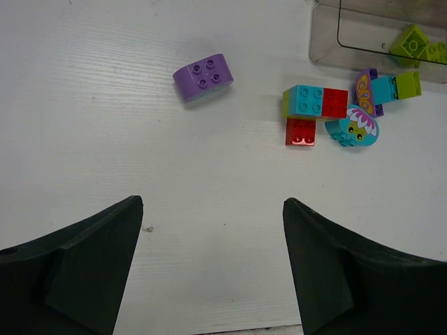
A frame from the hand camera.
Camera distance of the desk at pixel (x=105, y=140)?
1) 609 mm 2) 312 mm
2)
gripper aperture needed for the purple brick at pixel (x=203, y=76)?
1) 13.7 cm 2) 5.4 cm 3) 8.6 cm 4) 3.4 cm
4)
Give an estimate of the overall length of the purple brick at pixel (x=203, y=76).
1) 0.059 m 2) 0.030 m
1)
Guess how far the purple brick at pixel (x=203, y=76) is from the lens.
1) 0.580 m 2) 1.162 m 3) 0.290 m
3)
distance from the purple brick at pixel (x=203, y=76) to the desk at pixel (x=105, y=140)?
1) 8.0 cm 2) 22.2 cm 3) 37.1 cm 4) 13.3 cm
4)
